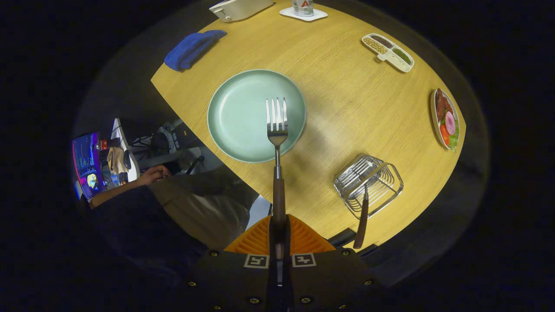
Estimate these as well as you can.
### camera to pixel <177, 122> longer than camera to the wood-grained round table at <347, 104>? Write 1 for yes and 0 for no.
1

### How far does the camera sit from pixel <290, 118> in inches? Just the number.
10.4

### Let me know how far beyond pixel <332, 258> pixel <234, 230> sits along the viewing direction. In inches, please. Just the number.
11.9

### Depth of pixel <225, 218> from the viewer in inches? Just the number.
14.1

### Give an estimate of the distance between the wood-grained round table at <347, 104> and pixel <268, 89>. In inches, please. Just the number.
6.5

### Taking depth into account, what's the distance between pixel <298, 203> and pixel <332, 258> in inches? Just the number.
10.2

